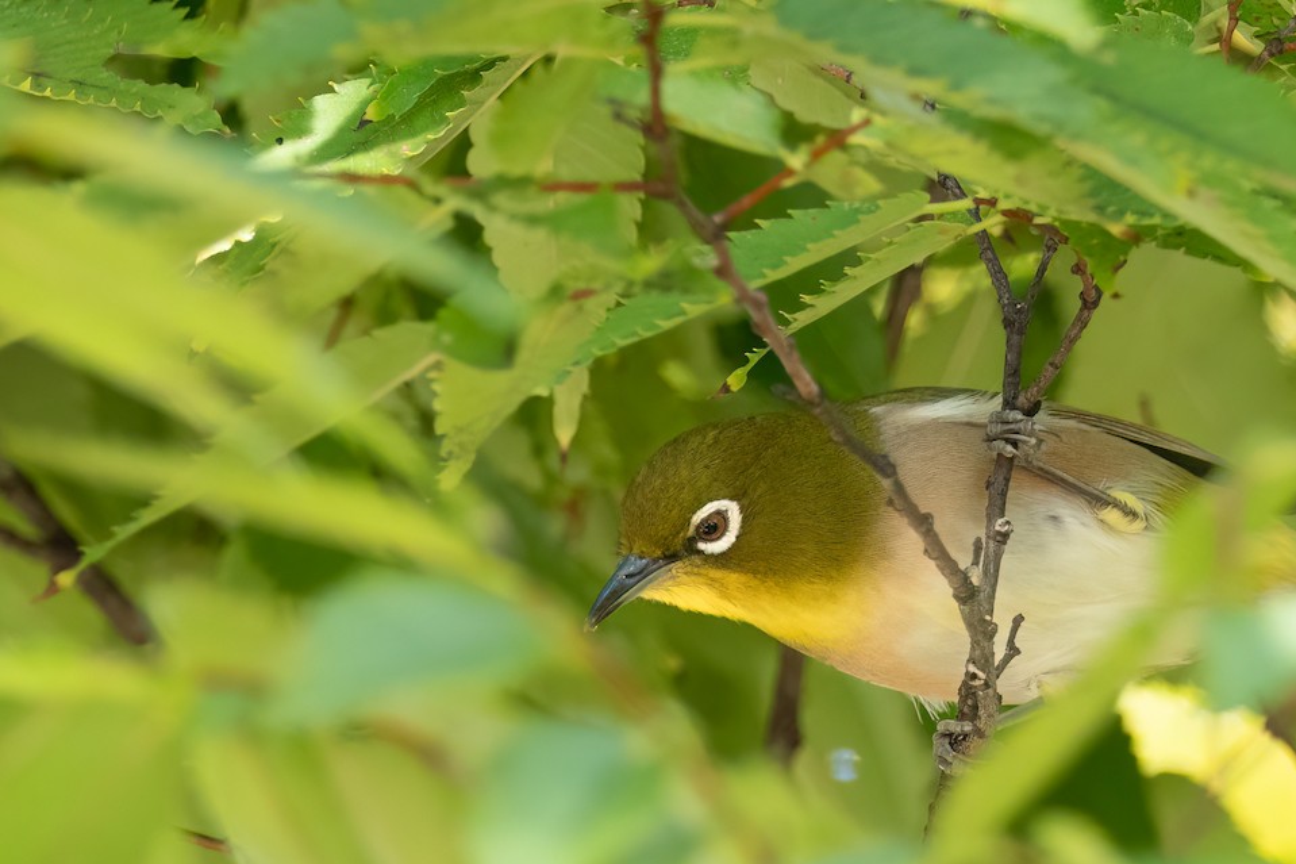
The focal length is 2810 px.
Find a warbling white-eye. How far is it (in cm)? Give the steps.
Pixel: (865, 555)
Edge pixels: (622, 540), (1157, 530)
Apparent span = sqrt((1157 - 622)**2 + (540 - 530)**2) = 535 px
True span ~ 7.6 cm
Depth = focal length * true span / apparent span = 2810 * 7.6 / 535 = 39.9 cm
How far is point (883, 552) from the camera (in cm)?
39.3
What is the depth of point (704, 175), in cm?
38.9
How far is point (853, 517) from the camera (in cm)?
39.7
